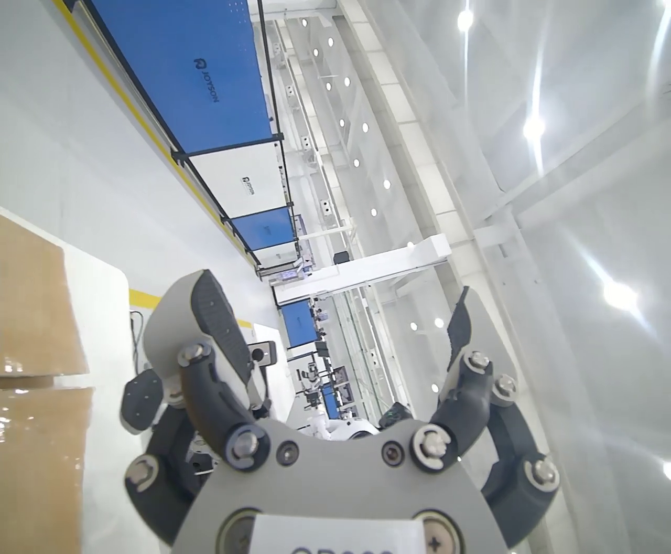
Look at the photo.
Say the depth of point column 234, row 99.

Its depth is about 2.19 m.

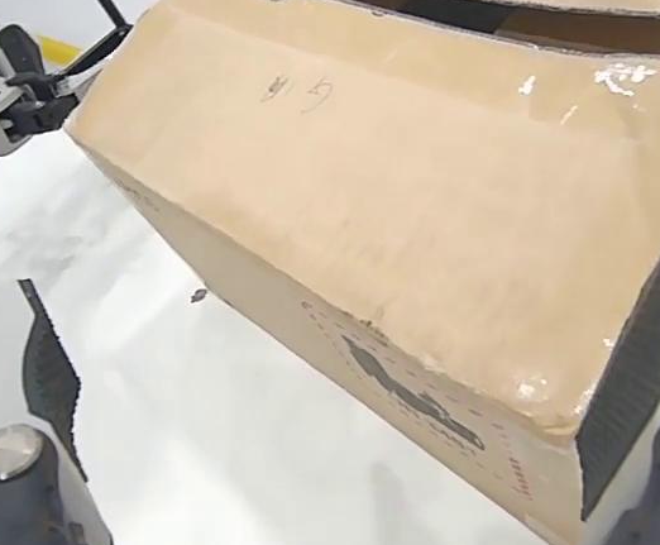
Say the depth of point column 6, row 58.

Its depth is about 0.51 m.

